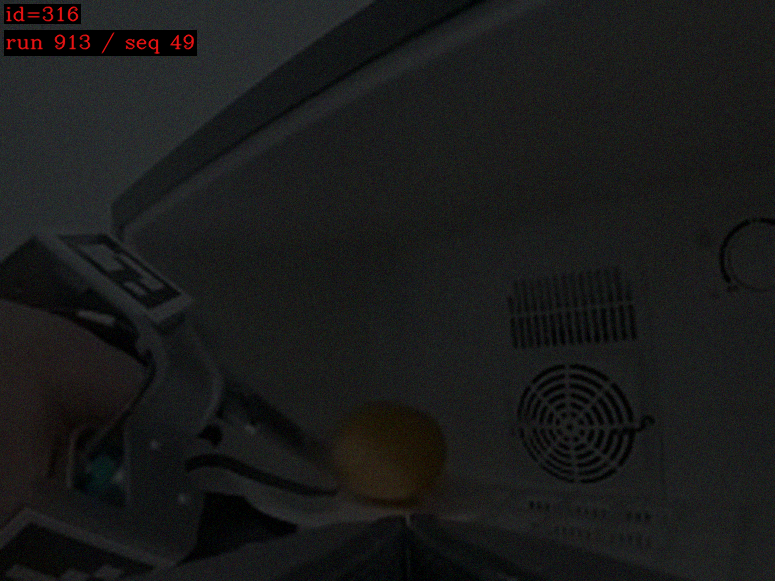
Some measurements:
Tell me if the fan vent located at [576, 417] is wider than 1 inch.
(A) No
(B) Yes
B
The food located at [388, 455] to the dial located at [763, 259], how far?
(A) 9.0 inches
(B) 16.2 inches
A
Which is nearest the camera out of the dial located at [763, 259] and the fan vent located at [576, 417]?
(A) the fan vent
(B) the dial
B
